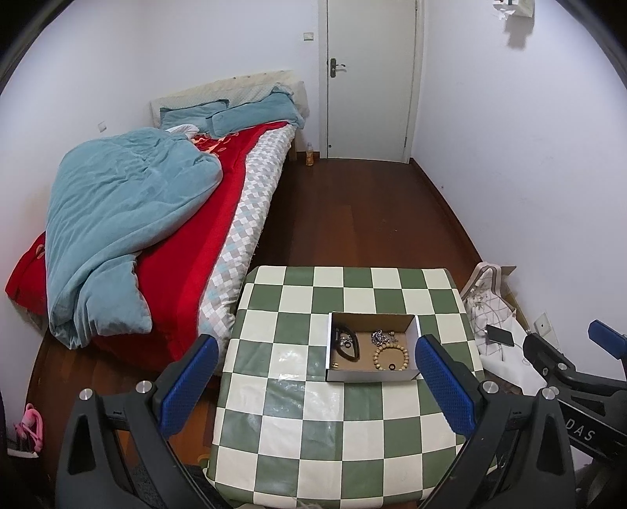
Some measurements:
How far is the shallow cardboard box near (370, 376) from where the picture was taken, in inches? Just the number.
15.5

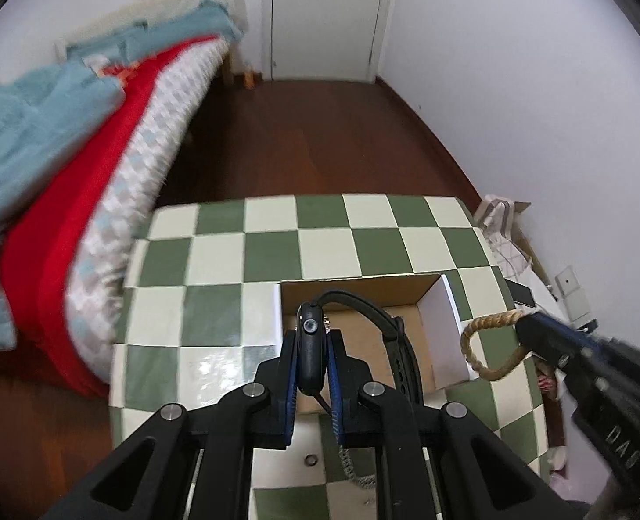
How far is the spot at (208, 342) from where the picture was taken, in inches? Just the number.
10.7

